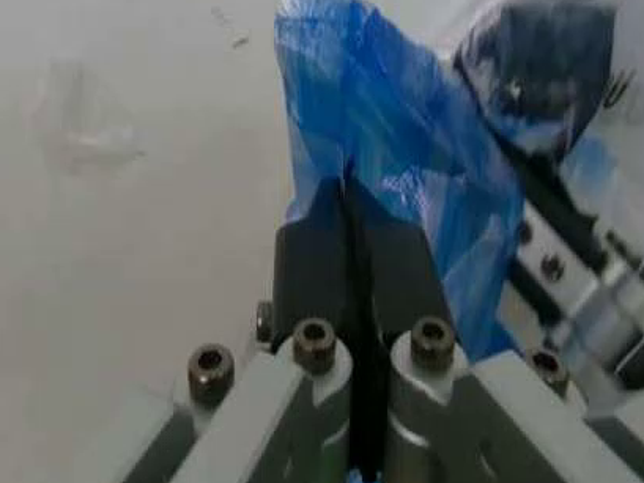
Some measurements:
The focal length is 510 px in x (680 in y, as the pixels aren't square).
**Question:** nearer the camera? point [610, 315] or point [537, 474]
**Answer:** point [537, 474]

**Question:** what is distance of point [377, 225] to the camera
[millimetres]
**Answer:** 115

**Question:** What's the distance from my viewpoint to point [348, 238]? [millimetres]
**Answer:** 117

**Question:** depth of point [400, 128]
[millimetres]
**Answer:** 138

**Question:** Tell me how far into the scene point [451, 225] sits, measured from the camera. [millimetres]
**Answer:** 144

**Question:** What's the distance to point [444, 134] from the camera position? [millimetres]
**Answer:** 140

